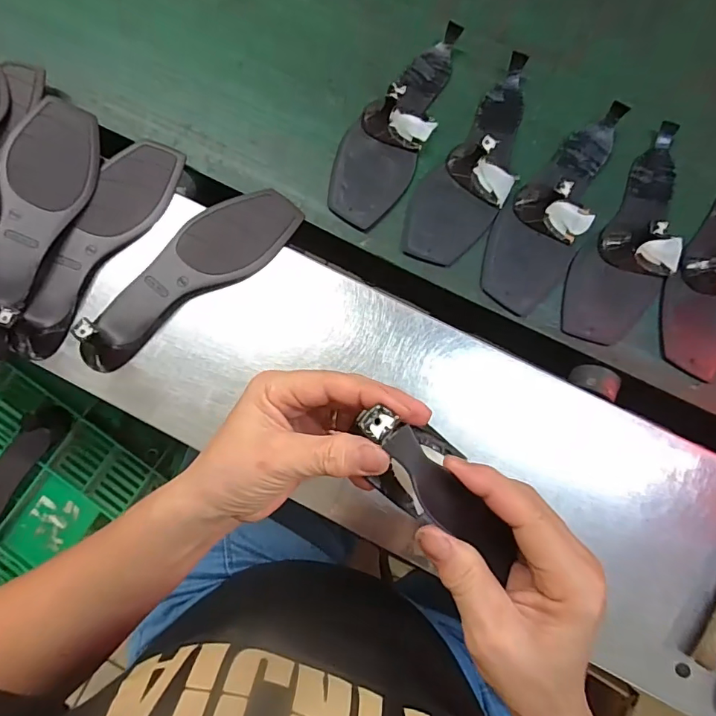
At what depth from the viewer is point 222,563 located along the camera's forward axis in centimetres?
45.8

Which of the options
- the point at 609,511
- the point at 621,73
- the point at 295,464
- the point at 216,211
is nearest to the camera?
the point at 295,464

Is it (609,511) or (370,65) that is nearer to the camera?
(609,511)

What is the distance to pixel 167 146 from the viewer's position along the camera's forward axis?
463 mm

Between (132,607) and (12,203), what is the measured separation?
0.36 m

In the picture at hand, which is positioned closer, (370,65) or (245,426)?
(245,426)

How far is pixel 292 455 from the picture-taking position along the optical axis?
24.4 cm

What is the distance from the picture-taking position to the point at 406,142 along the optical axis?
1.538 feet

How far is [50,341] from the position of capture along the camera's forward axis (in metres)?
0.41

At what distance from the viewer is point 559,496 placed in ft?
1.30

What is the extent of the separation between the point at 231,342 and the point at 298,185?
0.563ft

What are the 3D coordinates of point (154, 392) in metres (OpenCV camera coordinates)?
(-0.179, 0.030, 0.415)

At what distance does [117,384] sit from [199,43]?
1.222 ft

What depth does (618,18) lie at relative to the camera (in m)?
0.51

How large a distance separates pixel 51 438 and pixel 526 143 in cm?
68.1

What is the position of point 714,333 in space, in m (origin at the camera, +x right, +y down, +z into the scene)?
(0.328, -0.022, 0.435)

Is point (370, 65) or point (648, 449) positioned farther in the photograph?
point (370, 65)

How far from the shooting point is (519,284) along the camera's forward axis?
17.54 inches

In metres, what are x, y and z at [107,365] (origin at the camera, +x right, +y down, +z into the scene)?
(-0.218, 0.007, 0.411)

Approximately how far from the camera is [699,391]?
0.42 meters

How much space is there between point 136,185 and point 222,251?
109 millimetres

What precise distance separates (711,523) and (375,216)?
395 mm

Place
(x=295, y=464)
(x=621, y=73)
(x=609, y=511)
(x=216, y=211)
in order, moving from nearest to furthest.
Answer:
(x=295, y=464) < (x=609, y=511) < (x=216, y=211) < (x=621, y=73)
